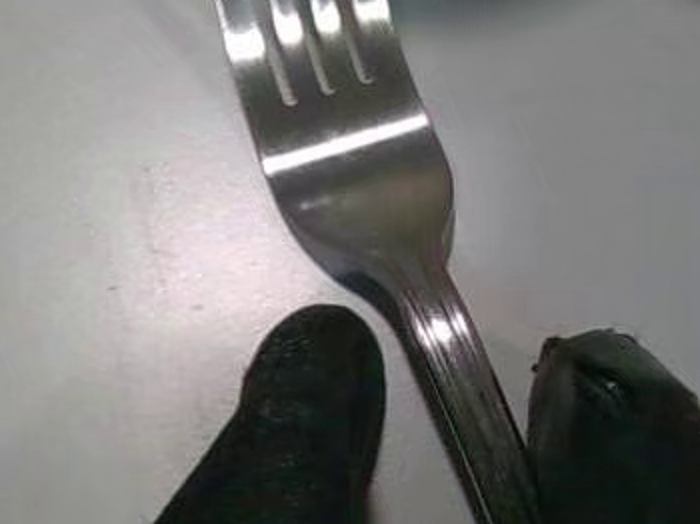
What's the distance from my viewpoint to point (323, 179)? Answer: 11.4 centimetres
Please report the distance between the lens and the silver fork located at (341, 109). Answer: 11.7 centimetres
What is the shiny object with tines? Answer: A fork
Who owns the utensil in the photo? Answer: I can't tell who owns it from the photo.
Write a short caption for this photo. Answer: Metal fork between dark gripper fingers
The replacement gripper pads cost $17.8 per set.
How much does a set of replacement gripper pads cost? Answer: A set costs $17.8.
